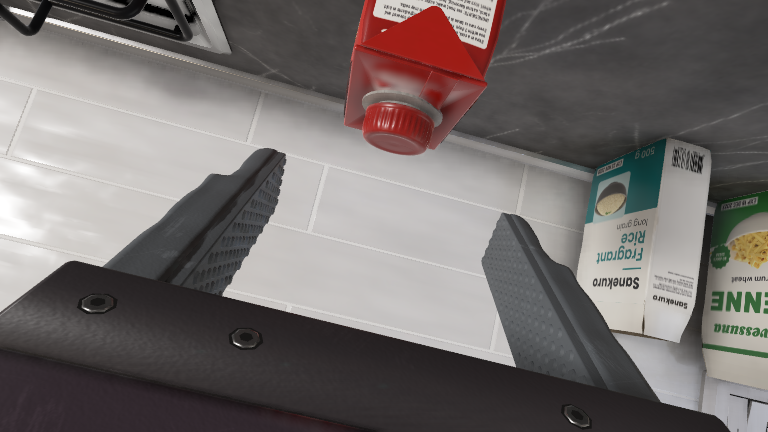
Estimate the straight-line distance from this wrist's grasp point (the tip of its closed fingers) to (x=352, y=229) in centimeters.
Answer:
31.1

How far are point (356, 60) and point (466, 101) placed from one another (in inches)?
1.60

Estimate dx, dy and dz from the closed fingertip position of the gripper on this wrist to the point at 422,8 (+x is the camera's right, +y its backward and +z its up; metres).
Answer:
(0.011, 0.036, 0.064)

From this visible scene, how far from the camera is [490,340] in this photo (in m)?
0.496

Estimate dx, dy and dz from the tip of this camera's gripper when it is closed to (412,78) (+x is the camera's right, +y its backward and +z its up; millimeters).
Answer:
(8, 29, 43)

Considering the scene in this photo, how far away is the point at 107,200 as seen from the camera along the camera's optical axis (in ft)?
1.533

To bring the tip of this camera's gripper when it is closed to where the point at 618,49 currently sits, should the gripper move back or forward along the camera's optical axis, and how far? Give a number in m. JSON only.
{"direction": "forward", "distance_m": 0.126}

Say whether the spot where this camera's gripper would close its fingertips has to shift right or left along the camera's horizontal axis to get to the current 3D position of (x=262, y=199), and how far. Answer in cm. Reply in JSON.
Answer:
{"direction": "left", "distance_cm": 4.1}

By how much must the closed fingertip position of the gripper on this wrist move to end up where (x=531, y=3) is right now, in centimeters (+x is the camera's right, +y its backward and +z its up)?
(8.9, -10.2, 12.8)

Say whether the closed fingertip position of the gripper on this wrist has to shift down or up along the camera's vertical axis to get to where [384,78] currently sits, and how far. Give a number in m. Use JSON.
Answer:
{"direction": "up", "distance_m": 0.045}

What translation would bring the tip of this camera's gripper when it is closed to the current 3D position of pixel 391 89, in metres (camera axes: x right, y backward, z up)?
(0.001, 0.017, 0.043)

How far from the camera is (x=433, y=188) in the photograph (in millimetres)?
513

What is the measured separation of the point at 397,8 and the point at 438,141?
0.230ft

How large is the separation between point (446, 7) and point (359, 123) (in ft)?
0.232

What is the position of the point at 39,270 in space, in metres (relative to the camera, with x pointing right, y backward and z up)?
(-0.329, -0.450, -0.052)

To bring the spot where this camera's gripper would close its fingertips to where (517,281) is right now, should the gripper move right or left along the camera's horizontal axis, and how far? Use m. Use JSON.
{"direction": "right", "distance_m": 0.041}

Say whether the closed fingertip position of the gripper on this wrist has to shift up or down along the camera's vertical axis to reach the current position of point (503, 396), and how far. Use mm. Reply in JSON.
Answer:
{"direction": "down", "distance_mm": 29}

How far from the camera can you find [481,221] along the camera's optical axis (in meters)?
0.514

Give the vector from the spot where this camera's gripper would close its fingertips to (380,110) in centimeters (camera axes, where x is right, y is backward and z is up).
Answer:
(-0.3, 1.4, 3.6)

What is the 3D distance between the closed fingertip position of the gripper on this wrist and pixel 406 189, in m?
0.325
